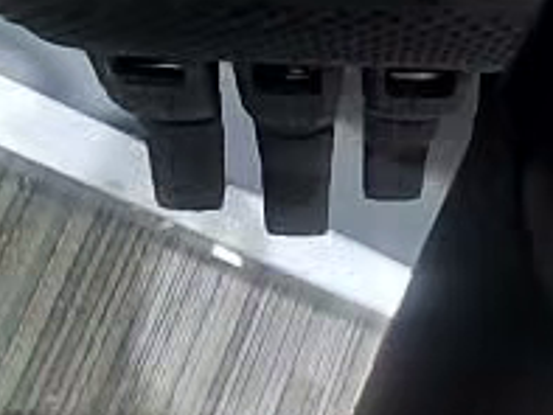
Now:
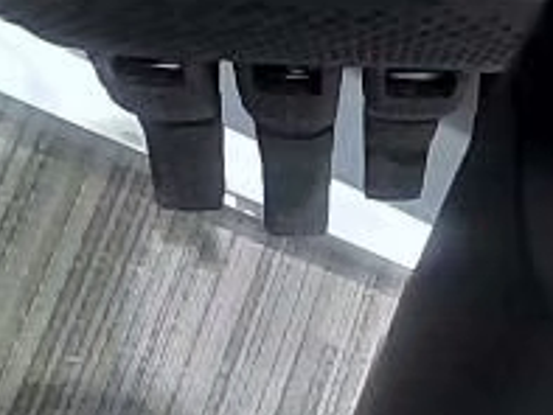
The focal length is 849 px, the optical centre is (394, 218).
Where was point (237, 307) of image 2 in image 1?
[222, 345]
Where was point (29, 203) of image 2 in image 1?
[13, 239]
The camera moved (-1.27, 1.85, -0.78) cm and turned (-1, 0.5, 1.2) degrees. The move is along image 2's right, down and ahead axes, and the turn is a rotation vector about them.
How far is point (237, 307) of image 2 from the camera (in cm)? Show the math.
Same point in image 1: (222, 345)
Lens distortion: small
Without the rotation = (222, 345) rotated by (1, -0.5, -1.2) degrees = (217, 334)
Shift in y = 334 - 307 = 27 px
Pixels from centre = 334 - 218 = 116 px
Depth = (focal length * move down - pixels from centre * move ahead) / shift = (849 * 1.85 - 116 * (-0.78)) / 27 = (1570.65 - (-90.48)) / 27 = 1661.13 / 27 = 61.5 cm
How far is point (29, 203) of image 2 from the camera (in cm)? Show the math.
Same point in image 1: (13, 239)
Lens distortion: small
Without the rotation = (13, 239) rotated by (1, -0.5, -1.2) degrees = (5, 232)
Shift in y = 232 - 203 = 29 px
Pixels from centre = 232 - 218 = 14 px
Depth = (focal length * move down - pixels from centre * move ahead) / shift = (849 * 1.85 - 14 * (-0.78)) / 29 = (1570.65 - (-10.92)) / 29 = 1581.57 / 29 = 54.5 cm
